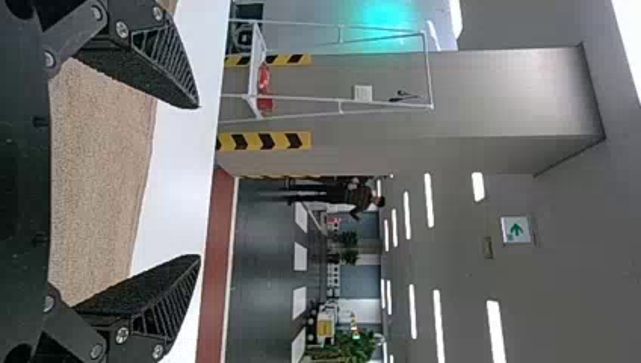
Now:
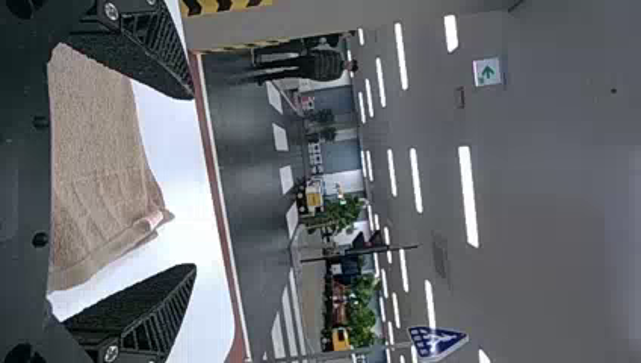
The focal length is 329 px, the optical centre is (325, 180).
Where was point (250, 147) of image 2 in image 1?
[267, 265]
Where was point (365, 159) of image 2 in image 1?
[384, 289]
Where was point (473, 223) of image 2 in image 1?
out of view
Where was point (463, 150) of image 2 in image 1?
[492, 306]
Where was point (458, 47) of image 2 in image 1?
[485, 198]
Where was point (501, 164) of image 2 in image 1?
[535, 331]
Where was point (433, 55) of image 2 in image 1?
[459, 201]
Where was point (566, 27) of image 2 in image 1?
[596, 203]
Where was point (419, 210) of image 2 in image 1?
[440, 361]
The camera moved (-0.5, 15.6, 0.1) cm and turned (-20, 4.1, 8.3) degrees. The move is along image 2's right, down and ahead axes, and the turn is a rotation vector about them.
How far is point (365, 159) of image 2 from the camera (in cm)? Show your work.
Match in image 1: (384, 289)
Lens distortion: small
Corrected for the turn = (384, 289) rotated by (20, -4.1, -8.3) degrees = (364, 163)
Shift in y = 163 - 159 = 4 px, too small to triangulate
Depth by eye ≈ 935.9 cm
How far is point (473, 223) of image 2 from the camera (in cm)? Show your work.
Match in image 1: out of view, so can't triangulate
Depth by eye ≈ 404.6 cm
